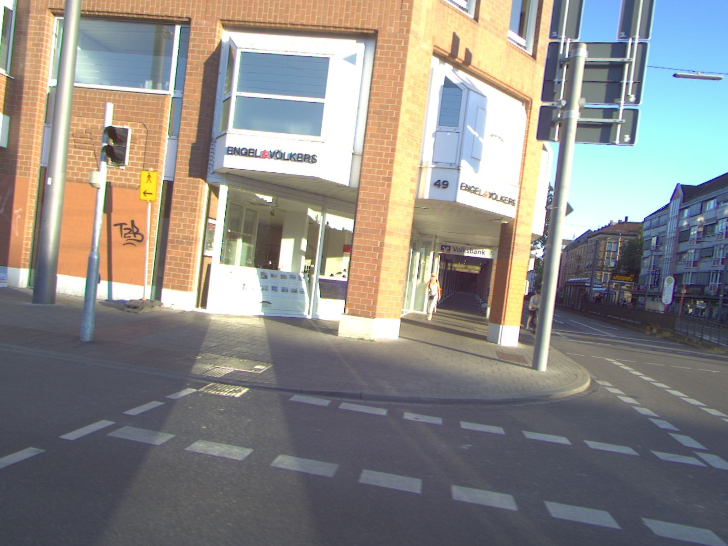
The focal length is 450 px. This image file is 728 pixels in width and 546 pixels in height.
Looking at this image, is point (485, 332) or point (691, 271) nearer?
point (485, 332)

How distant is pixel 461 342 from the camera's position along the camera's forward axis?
11.5m

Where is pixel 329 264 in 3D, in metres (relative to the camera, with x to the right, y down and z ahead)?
(-1.47, -0.33, 19.52)

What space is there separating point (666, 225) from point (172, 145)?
77.7m

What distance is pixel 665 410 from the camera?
6.97 metres

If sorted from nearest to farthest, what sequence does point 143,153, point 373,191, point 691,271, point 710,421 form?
point 710,421, point 373,191, point 143,153, point 691,271

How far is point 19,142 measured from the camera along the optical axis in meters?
11.3

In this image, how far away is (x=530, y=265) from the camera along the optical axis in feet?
52.0

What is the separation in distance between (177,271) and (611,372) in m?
10.4

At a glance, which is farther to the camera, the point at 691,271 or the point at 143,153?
the point at 691,271

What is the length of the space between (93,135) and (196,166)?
2.74 m

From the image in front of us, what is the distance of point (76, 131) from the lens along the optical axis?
36.5ft

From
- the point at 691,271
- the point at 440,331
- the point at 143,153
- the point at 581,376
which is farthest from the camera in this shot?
the point at 691,271

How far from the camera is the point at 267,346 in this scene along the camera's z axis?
7.91 meters

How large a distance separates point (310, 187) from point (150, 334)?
5.16 m

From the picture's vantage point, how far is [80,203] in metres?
11.1

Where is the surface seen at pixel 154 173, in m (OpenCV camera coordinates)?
(-4.49, -2.06, 9.93)

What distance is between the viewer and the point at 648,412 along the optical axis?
667 centimetres

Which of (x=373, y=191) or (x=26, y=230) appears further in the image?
(x=26, y=230)

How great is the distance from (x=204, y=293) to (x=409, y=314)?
834cm

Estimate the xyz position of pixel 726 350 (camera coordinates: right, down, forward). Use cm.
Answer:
(1480, 305, 1801)

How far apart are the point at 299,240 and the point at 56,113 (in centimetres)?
696

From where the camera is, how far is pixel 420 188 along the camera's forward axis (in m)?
10.7
